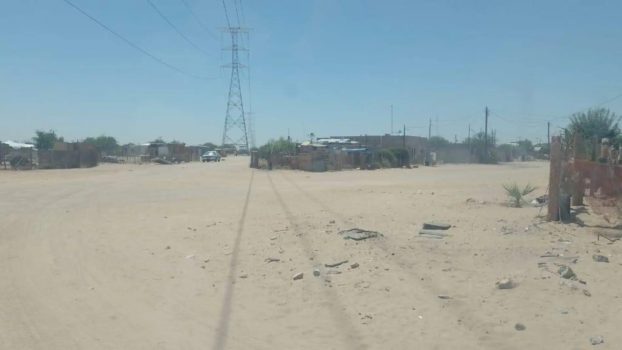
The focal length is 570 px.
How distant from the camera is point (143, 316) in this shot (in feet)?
24.0

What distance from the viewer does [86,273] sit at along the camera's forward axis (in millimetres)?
9680

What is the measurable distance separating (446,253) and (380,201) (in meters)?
9.79

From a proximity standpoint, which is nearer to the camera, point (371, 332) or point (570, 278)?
point (371, 332)

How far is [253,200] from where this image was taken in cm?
2170

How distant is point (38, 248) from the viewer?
38.5 ft

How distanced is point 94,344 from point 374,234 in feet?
23.3

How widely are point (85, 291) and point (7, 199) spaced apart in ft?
50.6

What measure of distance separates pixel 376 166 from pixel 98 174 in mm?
26961

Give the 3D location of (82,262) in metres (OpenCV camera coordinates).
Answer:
(-4.25, 1.63, 10.55)

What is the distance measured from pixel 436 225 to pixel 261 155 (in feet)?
169

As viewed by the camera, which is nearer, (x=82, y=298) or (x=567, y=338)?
(x=567, y=338)

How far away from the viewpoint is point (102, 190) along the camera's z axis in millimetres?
26500

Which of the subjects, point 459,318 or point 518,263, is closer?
point 459,318

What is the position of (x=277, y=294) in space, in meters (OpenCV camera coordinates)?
(-0.51, 1.78, 8.45)

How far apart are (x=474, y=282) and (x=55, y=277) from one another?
6.73 meters

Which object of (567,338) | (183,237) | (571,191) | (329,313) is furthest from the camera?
(571,191)

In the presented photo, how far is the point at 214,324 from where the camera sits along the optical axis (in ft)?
23.1

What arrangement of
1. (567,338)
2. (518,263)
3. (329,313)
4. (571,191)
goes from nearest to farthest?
1. (567,338)
2. (329,313)
3. (518,263)
4. (571,191)

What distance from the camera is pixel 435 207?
1789cm

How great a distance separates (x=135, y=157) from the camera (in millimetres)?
78562

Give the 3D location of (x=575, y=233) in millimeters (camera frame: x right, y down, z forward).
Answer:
(5758, 1271, 12312)

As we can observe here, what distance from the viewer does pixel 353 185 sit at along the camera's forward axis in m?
31.1
